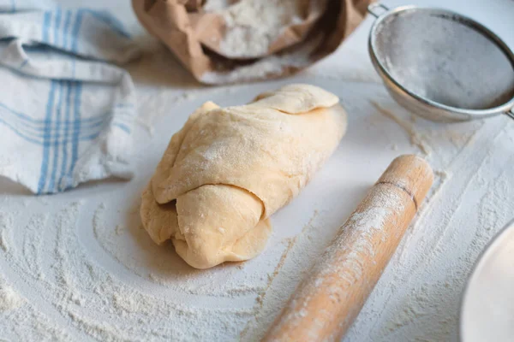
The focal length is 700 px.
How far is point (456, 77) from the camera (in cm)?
74.7
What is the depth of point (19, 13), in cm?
75.4
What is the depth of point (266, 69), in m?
0.774
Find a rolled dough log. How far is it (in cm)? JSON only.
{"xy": [238, 172], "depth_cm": 59.2}
